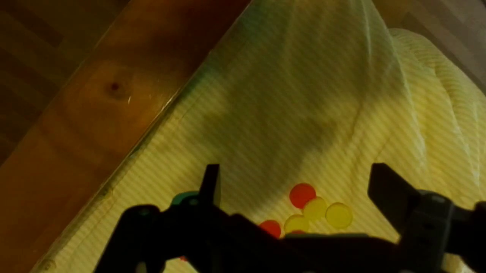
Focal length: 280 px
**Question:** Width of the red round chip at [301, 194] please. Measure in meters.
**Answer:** 0.031

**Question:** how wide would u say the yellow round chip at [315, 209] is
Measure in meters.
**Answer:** 0.031

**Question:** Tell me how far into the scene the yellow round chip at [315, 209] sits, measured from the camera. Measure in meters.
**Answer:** 0.339

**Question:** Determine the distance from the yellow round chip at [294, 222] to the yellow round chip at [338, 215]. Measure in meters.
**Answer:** 0.055

